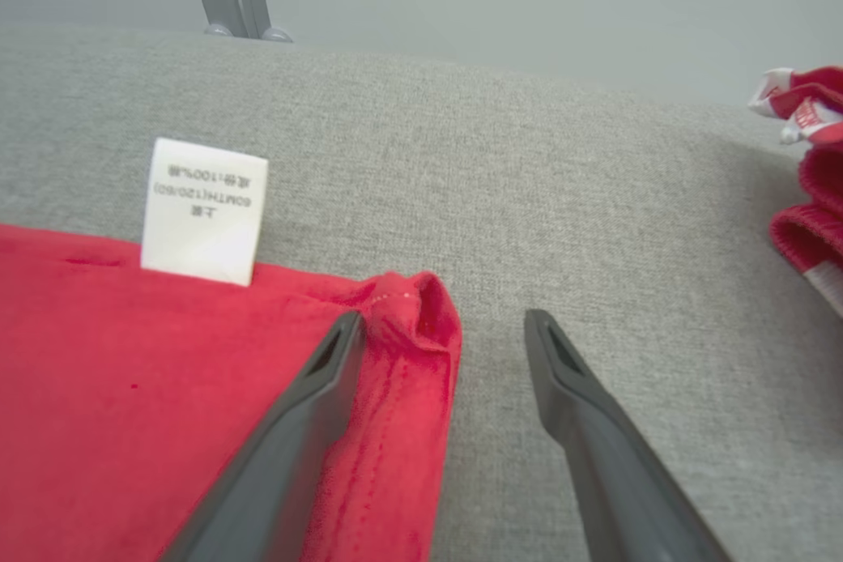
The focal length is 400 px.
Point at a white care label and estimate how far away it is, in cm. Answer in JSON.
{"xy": [204, 210], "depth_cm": 9.8}
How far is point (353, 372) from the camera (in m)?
0.091
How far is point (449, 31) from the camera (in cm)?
45.8
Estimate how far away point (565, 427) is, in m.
0.079
